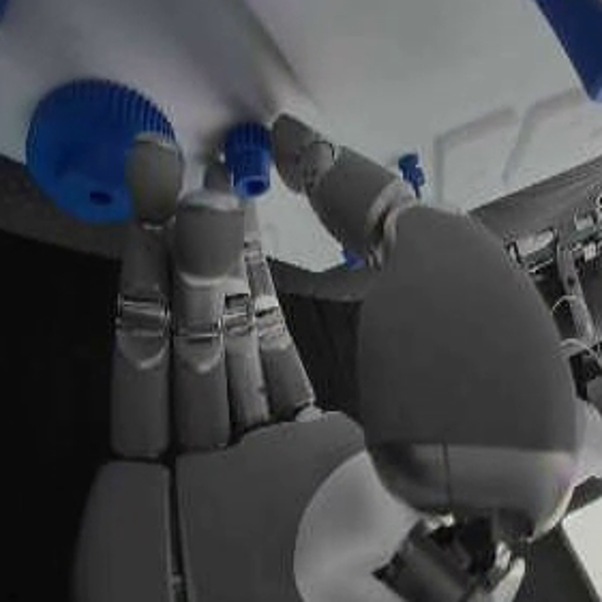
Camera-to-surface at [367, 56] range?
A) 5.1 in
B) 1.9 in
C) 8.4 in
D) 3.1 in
D) 3.1 in
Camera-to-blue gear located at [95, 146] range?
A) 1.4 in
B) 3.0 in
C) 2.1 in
B) 3.0 in
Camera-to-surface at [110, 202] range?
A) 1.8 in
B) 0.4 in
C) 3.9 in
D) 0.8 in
C) 3.9 in
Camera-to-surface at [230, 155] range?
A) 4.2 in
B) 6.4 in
A) 4.2 in
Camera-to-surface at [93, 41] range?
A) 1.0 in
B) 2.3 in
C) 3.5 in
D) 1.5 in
B) 2.3 in
